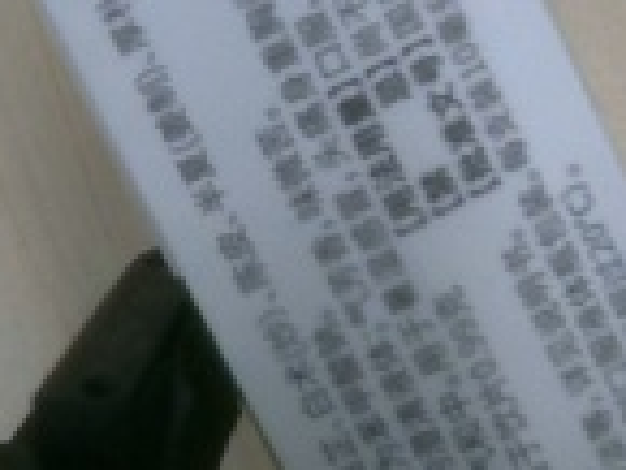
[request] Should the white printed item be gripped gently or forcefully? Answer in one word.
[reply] Gently
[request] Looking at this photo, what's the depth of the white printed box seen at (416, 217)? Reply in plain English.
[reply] Close to 2.3 inches.
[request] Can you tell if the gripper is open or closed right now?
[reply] No, only one dark part shows at the edge, so I can't tell whether it is open or closed.
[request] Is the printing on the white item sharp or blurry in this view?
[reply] The printing looks blurry in this view.
